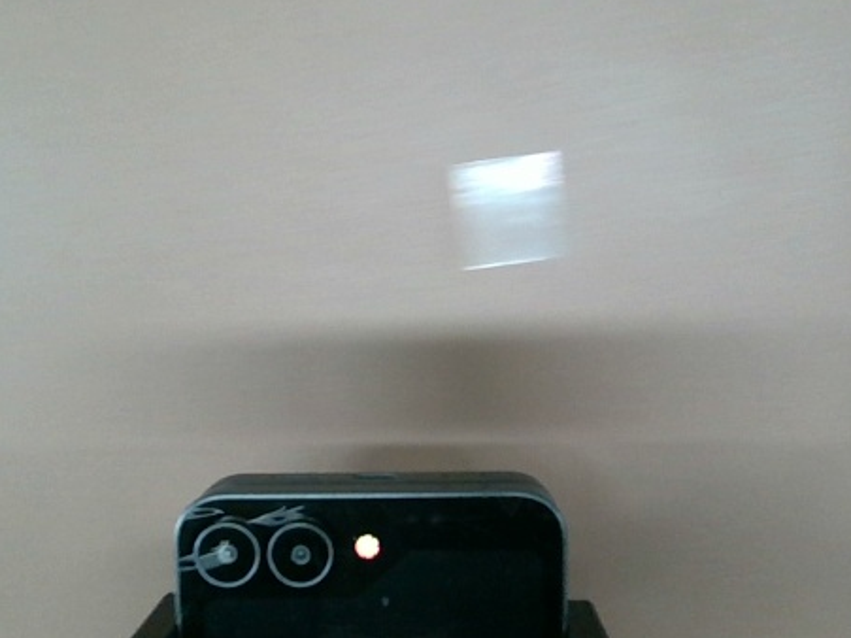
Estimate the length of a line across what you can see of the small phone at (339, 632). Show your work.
Physical size: about 7.0 cm
Opposite edges: (180, 632), (565, 632)
Size in pixels = 565 - 180 = 385 px
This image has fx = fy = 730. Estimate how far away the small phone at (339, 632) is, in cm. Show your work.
Distance = focal length * physical size / size in pixels = 730 * 7.0 / 385 = 13.3 cm
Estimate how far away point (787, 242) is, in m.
0.20
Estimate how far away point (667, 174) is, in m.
0.20
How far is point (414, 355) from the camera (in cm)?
21.4
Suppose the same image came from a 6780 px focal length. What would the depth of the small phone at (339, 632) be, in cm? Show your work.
Distance = focal length * physical size / size in pixels = 6780 * 7.0 / 385 = 123.3 cm
